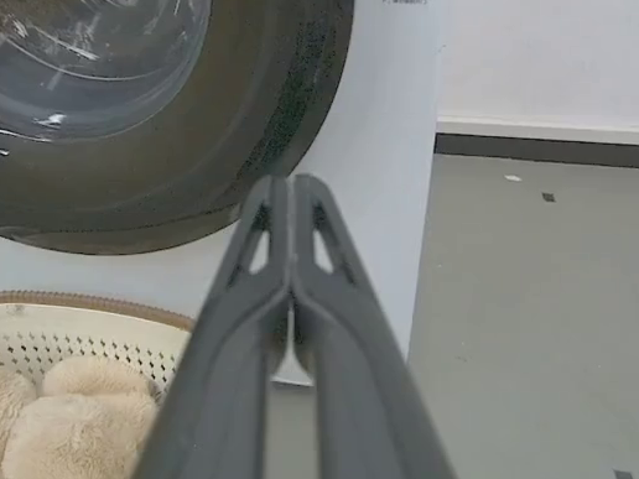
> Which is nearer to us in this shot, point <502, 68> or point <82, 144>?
Comparing point <502, 68> and point <82, 144>, the smaller distance from the camera belongs to point <82, 144>.
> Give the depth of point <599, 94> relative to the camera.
Point <599, 94> has a depth from the camera of 94.1cm.
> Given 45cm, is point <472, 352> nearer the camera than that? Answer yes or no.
no
